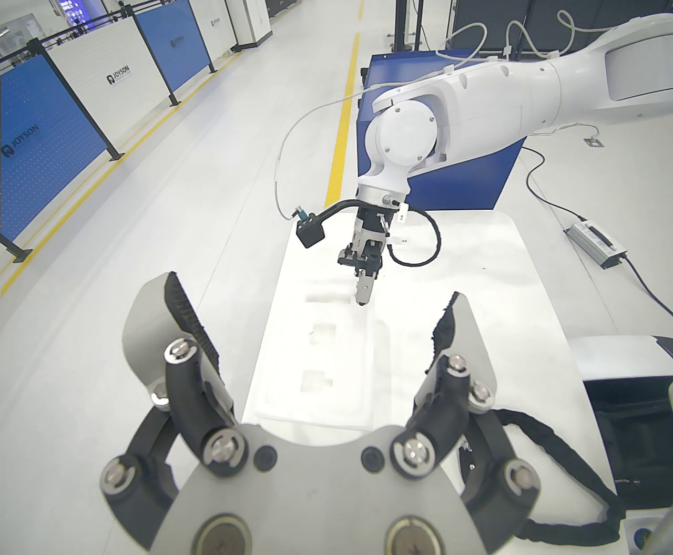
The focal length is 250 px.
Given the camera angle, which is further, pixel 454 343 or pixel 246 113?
pixel 246 113

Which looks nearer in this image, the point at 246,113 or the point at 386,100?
the point at 386,100

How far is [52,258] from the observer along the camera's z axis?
1821 millimetres

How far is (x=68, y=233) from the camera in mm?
1988

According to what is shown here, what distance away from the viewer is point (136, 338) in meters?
0.078

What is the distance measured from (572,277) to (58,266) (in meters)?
3.269

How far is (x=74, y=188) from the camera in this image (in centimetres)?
231.6

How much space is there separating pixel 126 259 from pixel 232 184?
0.949 m

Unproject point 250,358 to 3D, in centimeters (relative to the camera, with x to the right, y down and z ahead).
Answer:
(-33.2, 35.1, 115.7)

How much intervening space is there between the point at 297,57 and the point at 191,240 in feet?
13.682

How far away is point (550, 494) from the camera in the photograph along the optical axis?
12.83 inches

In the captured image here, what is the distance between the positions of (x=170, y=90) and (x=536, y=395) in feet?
15.938

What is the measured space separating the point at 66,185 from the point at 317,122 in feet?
8.232

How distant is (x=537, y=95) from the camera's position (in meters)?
0.287

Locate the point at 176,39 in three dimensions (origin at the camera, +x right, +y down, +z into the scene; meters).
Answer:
(-2.098, -3.506, 3.334)

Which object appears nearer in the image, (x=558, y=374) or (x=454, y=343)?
(x=454, y=343)

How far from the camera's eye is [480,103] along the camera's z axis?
296 mm

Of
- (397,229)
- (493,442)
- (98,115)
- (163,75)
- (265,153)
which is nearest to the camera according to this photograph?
(493,442)

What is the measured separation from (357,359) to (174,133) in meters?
3.585

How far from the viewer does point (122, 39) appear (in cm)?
256.7

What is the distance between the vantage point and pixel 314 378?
17.52 inches

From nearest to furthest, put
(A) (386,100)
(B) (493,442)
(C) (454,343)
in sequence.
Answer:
(B) (493,442)
(C) (454,343)
(A) (386,100)

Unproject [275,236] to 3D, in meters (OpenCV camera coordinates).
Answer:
(-0.300, -0.289, 1.603)
